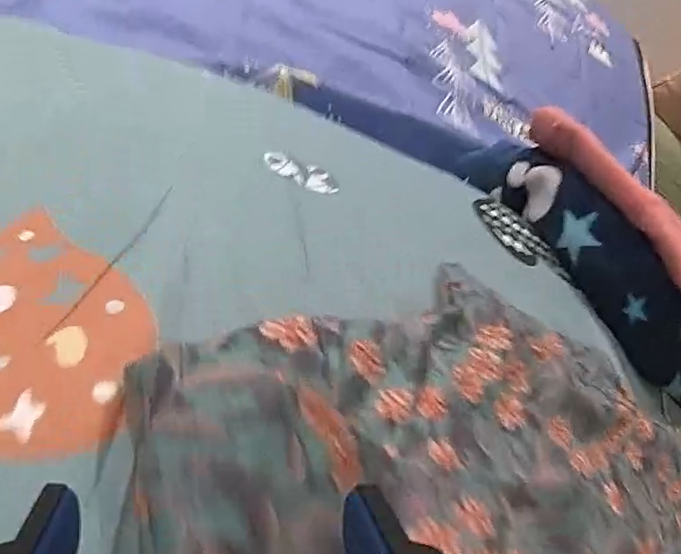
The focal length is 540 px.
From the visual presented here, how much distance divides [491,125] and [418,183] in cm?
50.6

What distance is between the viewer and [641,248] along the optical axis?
0.43m

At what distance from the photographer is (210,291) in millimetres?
215

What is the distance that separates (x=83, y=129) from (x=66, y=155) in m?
0.03

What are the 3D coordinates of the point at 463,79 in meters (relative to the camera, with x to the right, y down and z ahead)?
(0.221, -0.335, 0.862)

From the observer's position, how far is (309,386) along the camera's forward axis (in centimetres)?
18.2

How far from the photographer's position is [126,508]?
0.13m

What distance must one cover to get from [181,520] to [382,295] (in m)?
0.17

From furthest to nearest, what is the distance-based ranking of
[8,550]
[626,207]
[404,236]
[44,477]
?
[626,207] > [404,236] > [44,477] > [8,550]

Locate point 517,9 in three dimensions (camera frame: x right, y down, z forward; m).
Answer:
(0.414, -0.585, 1.036)

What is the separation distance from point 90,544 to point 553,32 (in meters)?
1.29

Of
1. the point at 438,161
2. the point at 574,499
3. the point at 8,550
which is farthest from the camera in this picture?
the point at 438,161

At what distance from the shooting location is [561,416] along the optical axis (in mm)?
278

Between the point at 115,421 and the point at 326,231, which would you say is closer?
the point at 115,421

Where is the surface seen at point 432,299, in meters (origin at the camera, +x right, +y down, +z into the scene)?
(0.051, 0.011, 0.297)

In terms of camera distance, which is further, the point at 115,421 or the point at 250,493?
the point at 115,421

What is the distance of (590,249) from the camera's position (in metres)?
0.47

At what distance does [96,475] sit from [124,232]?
121 millimetres

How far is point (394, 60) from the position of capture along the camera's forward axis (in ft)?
2.52

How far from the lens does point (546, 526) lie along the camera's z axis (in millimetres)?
210

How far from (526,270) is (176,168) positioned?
0.28m

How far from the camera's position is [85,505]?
0.425 ft

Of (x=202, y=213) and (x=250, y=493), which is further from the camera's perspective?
(x=202, y=213)
